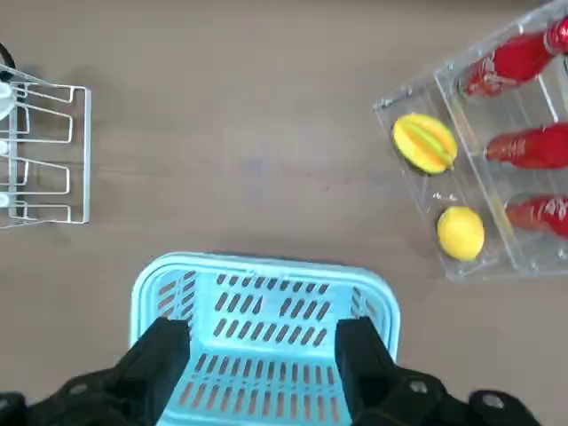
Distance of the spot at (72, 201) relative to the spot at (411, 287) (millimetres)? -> 600
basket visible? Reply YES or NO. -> YES
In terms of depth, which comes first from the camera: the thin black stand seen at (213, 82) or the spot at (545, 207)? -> Not in frame
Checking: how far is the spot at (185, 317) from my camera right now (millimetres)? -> 548
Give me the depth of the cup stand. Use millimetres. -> 586
